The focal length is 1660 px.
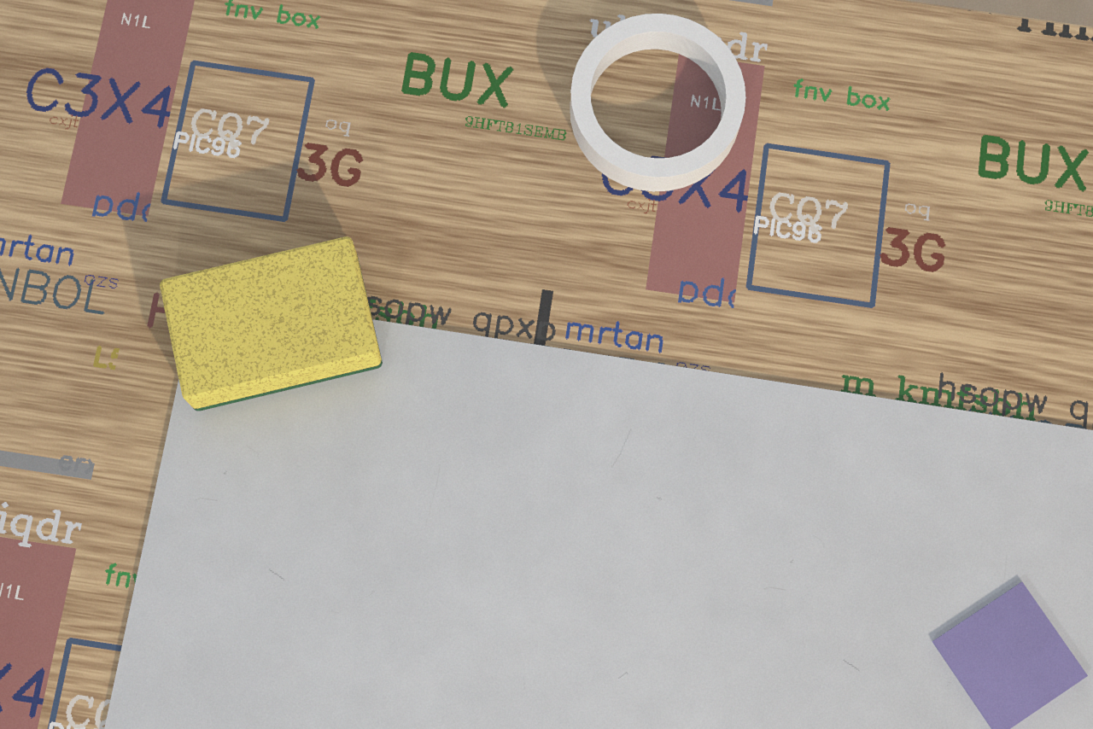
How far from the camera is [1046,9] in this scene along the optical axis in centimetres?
119.9

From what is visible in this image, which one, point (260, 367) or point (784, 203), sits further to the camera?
point (784, 203)

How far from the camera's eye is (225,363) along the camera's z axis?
0.879 metres

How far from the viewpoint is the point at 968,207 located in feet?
3.083

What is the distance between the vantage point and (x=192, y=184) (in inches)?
36.92

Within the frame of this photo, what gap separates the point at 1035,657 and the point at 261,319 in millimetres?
447

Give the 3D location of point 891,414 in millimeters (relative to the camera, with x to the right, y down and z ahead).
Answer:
(189, 27, 909)

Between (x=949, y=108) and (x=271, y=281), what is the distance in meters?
0.397

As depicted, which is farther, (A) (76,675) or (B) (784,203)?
(B) (784,203)

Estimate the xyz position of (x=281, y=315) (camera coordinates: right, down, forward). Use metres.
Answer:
(-0.141, -0.026, 0.886)

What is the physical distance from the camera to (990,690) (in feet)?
2.862

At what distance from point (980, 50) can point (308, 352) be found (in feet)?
1.392

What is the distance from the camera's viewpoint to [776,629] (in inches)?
34.69

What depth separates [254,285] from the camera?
35.01 inches

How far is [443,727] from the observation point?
2.846ft

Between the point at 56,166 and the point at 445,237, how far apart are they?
0.224 metres
